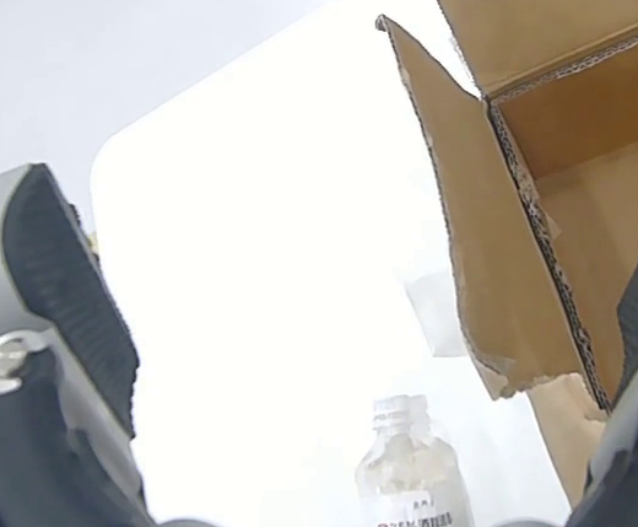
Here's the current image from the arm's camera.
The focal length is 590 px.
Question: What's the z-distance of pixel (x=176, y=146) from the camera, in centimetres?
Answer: 65.1 centimetres.

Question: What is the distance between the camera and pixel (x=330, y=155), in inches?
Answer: 21.9 inches.

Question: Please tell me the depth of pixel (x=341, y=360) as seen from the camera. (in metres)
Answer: 0.516 metres.

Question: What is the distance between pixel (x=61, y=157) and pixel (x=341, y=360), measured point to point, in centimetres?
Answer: 145.1 centimetres.

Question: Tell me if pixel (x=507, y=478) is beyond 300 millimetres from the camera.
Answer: Yes.

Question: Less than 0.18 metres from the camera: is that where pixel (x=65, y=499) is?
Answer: Yes.

